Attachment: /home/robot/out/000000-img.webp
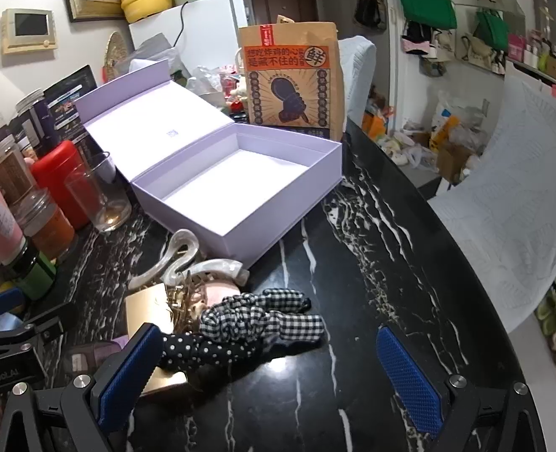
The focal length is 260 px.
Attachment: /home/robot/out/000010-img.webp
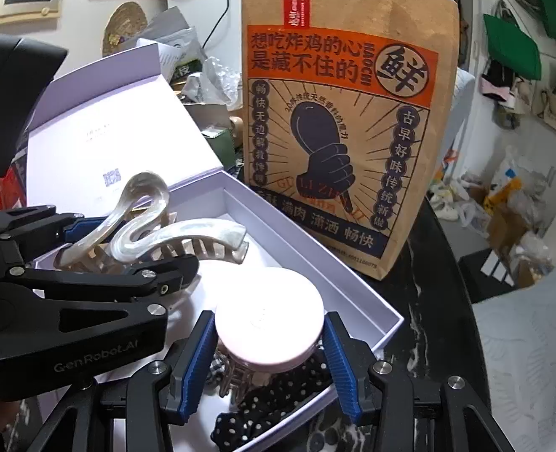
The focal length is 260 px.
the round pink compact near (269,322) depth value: 10.6 cm
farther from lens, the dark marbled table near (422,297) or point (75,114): Point (75,114)
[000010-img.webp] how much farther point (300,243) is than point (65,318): 13.4 cm
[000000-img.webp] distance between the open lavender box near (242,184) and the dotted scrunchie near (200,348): 27.2 cm
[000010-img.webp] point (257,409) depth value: 11.9 cm
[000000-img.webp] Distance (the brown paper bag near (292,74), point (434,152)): 185.6 cm
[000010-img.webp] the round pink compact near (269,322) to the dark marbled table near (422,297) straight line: 17.1 cm
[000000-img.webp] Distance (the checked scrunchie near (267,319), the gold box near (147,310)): 10.7 cm
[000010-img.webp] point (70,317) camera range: 6.2 cm
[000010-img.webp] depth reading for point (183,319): 19.1 cm
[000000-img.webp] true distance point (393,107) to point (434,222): 193.0 cm
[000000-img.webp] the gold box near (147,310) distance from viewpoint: 19.7 cm
